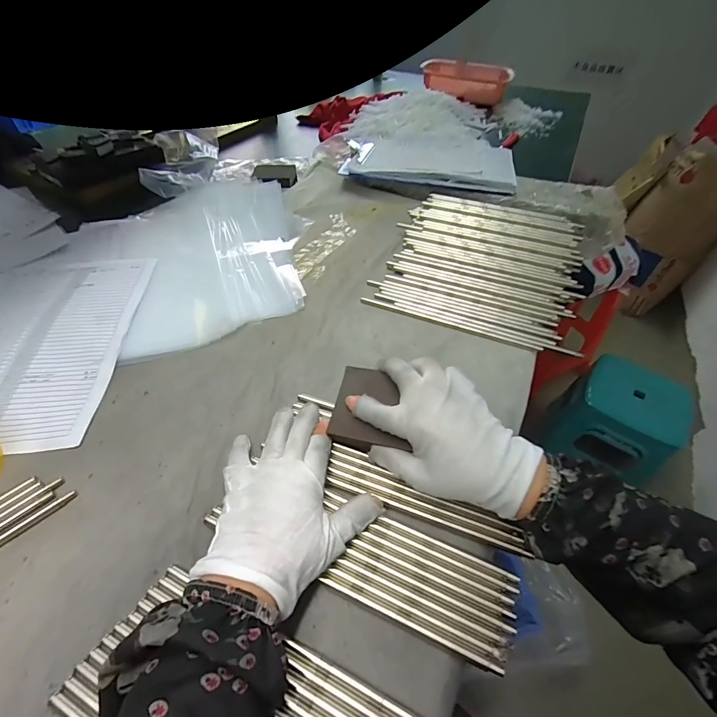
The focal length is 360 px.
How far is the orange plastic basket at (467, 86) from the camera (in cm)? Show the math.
Opposite edges: (420, 65), (513, 79)
Actual size ≈ 31.4 cm
Apparent size = √((513 − 420)² + (79 − 65)²) = 94 px
Depth = focal length × actual size ÷ apparent size = 360 × 31.4 ÷ 94 = 120.3 cm
